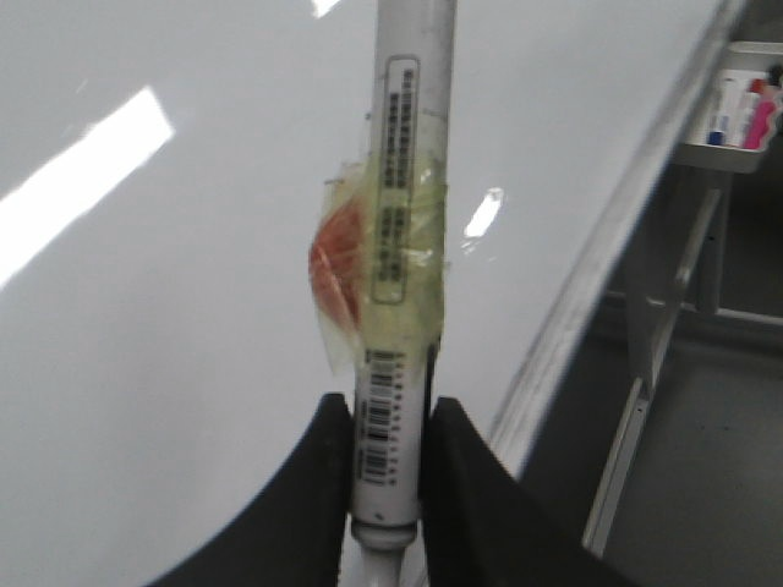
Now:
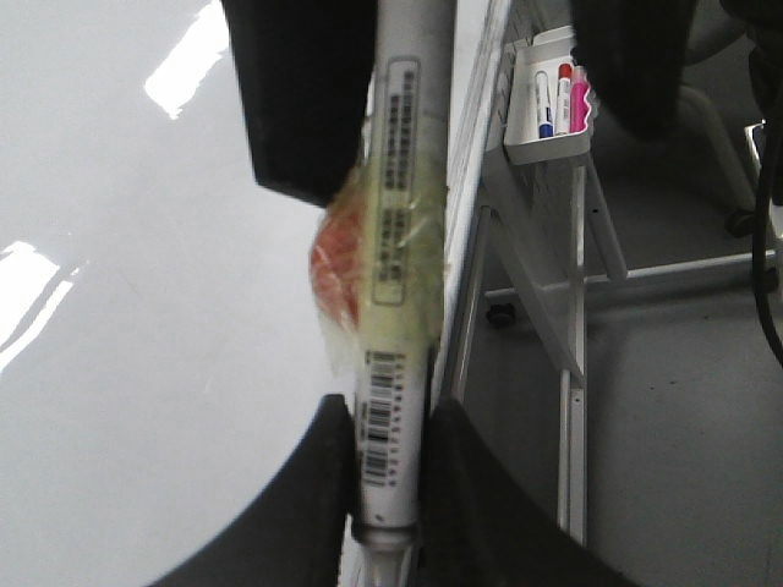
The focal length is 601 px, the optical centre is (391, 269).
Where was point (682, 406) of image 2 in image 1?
[727, 455]
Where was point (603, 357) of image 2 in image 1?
[663, 382]
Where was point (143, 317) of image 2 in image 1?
hidden
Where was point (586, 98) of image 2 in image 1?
[769, 119]
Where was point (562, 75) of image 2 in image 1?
[752, 89]
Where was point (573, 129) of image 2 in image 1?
[746, 145]
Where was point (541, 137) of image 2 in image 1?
[710, 144]
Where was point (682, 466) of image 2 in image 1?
[706, 510]
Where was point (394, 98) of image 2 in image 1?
moved
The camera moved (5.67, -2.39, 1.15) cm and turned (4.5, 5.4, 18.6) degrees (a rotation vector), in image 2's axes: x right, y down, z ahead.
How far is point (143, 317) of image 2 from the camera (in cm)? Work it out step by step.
In image 1: hidden, so can't triangulate
Depth ≈ 26.2 cm
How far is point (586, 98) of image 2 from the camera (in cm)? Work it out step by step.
In image 1: (769, 119)
Lens distortion: small
Corrected for the turn = (769, 119) rotated by (-4.5, -5.4, -18.6) degrees = (633, 78)
Shift in x = 633 - 586 = 47 px
Pixels from centre = 633 - 391 = 242 px
Depth = (focal length · move right - pixels from centre · move ahead) / shift = (601 · 5.67 - 242 · 1.15) / 47 = (3407.67 - 278.3) / 47 = 3129.37 / 47 = 66.6 cm
